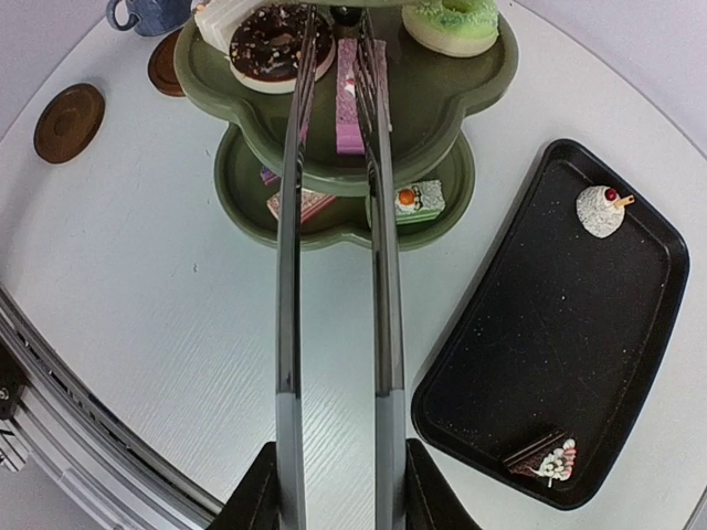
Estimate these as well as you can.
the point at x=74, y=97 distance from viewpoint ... 14.2 inches.
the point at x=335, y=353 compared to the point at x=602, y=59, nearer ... The point at x=335, y=353.
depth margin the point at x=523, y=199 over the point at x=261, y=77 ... 5.2 inches.
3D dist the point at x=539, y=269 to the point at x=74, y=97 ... 22.7 inches.
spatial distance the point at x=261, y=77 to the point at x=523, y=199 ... 10.3 inches.
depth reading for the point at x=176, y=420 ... 12.5 inches.
